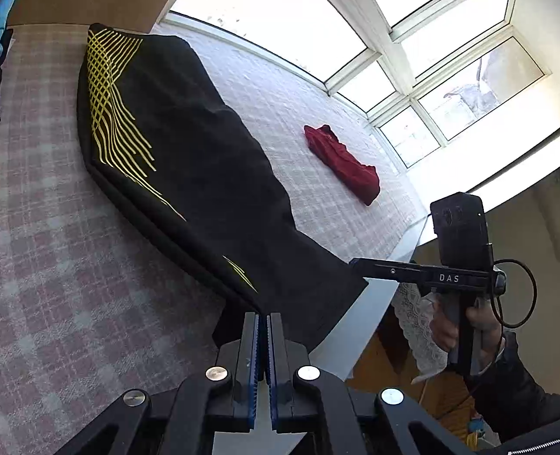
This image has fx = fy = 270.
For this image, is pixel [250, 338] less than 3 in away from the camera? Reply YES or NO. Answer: NO
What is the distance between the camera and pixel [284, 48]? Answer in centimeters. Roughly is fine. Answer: 79 cm
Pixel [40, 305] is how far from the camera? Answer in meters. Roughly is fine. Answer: 0.11 m
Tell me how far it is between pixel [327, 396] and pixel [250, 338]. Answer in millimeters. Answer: 41 mm
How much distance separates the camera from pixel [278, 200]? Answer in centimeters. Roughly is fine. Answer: 32 cm
